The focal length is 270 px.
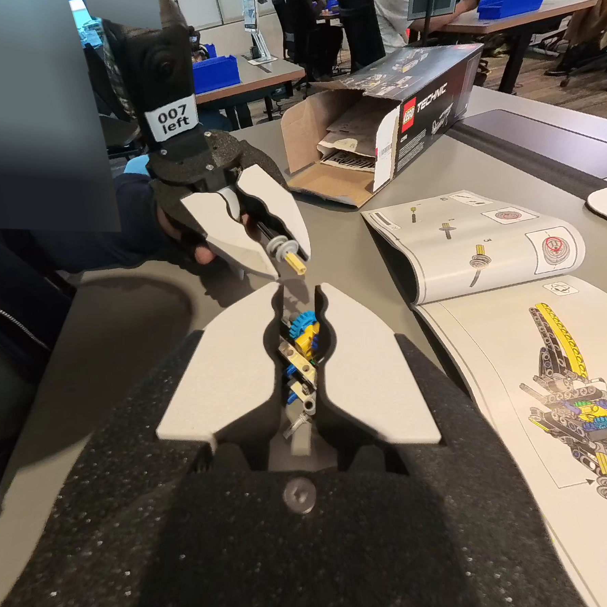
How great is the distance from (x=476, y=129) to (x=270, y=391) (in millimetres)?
562

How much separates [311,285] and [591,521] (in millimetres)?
228

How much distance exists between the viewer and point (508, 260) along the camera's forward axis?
210mm

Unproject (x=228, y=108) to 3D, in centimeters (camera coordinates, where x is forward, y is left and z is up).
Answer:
(160.2, 44.2, 114.0)

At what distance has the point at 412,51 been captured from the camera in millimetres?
448

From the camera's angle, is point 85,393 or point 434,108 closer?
point 85,393

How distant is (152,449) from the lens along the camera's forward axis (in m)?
0.060

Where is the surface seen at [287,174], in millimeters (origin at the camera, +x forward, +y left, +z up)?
(443, 26, 209)

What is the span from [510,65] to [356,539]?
2759 millimetres

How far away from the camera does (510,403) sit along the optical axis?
16.6cm

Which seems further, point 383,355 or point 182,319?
point 182,319

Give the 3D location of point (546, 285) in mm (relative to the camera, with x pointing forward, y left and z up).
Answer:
(218, -191, 14)

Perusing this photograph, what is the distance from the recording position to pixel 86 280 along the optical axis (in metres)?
0.325

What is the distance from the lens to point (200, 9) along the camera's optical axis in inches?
196.25

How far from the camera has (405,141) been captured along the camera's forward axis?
360 millimetres

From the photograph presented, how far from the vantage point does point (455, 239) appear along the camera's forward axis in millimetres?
231

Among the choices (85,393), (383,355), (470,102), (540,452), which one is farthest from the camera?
(470,102)

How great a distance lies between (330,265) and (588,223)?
0.254 m

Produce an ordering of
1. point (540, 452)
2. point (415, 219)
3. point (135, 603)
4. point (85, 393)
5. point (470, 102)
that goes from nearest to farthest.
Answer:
point (135, 603)
point (540, 452)
point (85, 393)
point (415, 219)
point (470, 102)

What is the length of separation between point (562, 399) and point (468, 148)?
0.389 metres

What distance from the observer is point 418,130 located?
374 mm

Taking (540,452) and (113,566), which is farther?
(540,452)

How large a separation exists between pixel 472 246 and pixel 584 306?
0.084m
